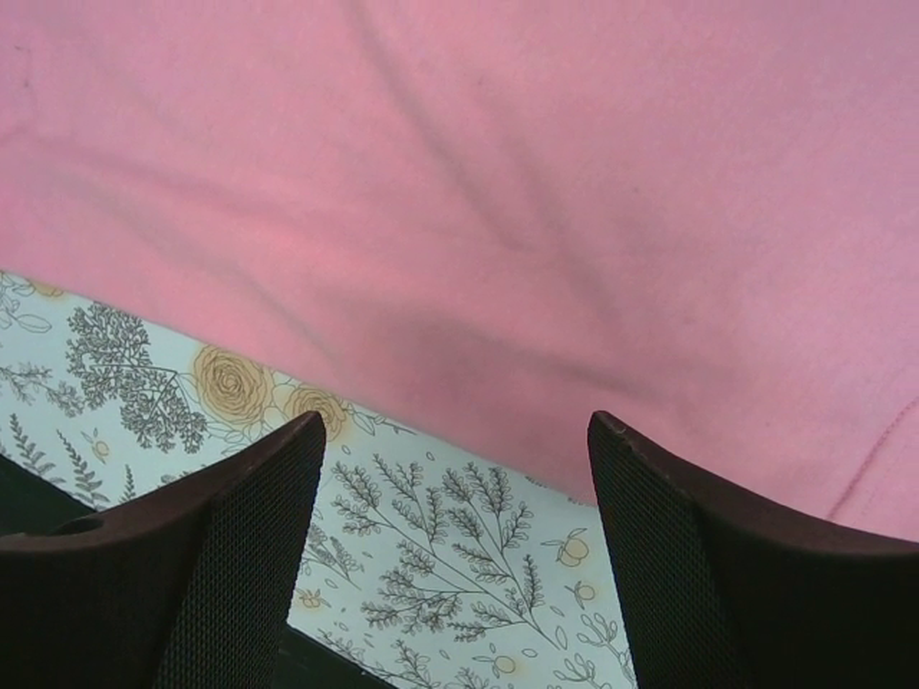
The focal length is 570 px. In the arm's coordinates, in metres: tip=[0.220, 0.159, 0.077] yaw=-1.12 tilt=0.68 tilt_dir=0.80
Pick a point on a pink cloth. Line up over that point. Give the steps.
Pink cloth: pixel (498, 221)
Going straight down, the gripper lands at: (505, 362)
Gap right in the picture: about -0.003 m
Gap up in the picture: about 0.050 m
Picture right, in the arm's axes = (cos(yaw), sin(yaw)) = (cos(-1.12), sin(-1.12)) = (0.436, -0.900)
Picture up, in the arm's axes = (-sin(yaw), cos(yaw)) = (0.900, 0.436)
Move = gap right * picture right + gap up * picture up = -0.003 * (0.436, -0.900) + 0.050 * (0.900, 0.436) = (0.044, 0.025) m
Goal = tip + move = (0.220, 0.159) + (0.044, 0.025) = (0.264, 0.184) m
Length of the move = sqrt(0.044^2 + 0.025^2) = 0.051 m
Already lined up (within 0.02 m)? 0.051 >= 0.02, so no
